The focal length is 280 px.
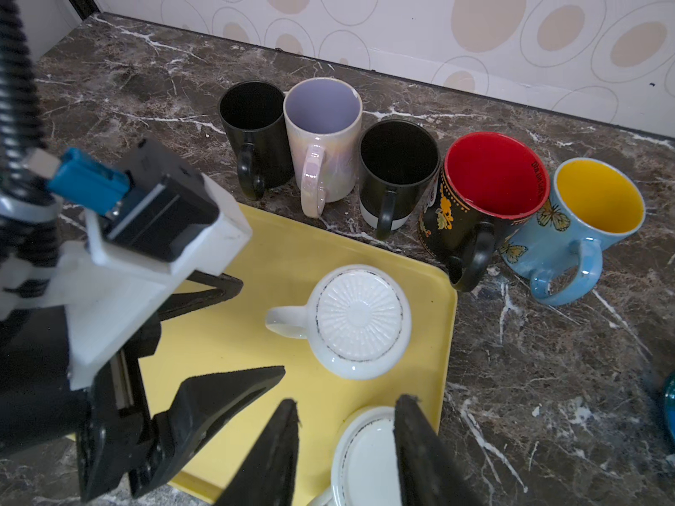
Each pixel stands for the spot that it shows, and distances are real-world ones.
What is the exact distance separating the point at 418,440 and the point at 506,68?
600 mm

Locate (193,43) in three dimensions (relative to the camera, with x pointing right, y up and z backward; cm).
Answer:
(-27.2, 37.1, -53.9)

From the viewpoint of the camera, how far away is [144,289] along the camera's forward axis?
11.8cm

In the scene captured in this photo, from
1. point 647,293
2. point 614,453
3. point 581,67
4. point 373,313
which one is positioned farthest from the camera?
point 581,67

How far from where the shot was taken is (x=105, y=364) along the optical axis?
0.131m

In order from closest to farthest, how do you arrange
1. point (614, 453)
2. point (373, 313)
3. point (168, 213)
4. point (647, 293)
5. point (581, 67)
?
1. point (168, 213)
2. point (373, 313)
3. point (614, 453)
4. point (647, 293)
5. point (581, 67)

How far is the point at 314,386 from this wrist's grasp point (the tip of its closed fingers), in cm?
21.7

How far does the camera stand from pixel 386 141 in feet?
1.097

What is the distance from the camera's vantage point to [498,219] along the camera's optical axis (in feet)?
0.843

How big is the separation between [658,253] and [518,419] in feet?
0.996

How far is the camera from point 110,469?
0.128 m

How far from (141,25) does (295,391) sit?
0.695 meters

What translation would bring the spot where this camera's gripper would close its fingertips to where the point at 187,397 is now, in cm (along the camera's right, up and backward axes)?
(-7.1, -1.2, -3.8)

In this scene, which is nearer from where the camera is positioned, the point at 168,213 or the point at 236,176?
the point at 168,213

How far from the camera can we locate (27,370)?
0.116 m

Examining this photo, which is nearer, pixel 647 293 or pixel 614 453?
pixel 614 453

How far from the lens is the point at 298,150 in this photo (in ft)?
1.060

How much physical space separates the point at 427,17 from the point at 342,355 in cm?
51.5

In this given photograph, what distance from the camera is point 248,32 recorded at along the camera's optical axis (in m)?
0.560

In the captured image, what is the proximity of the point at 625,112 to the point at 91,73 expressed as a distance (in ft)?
3.046

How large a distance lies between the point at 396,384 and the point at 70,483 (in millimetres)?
311

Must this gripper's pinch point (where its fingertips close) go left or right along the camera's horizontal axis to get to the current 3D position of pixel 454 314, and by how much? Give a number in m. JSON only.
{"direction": "right", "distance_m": 0.131}

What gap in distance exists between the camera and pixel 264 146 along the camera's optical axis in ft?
1.100

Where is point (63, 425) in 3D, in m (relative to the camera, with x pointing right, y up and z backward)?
(-0.117, -0.069, -0.125)

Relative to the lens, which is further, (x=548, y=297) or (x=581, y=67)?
(x=581, y=67)

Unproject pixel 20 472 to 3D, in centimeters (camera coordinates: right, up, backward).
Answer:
(-28.8, -18.6, -26.8)

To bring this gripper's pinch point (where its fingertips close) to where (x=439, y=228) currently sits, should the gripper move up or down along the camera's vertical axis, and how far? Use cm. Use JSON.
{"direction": "up", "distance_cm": 7.5}
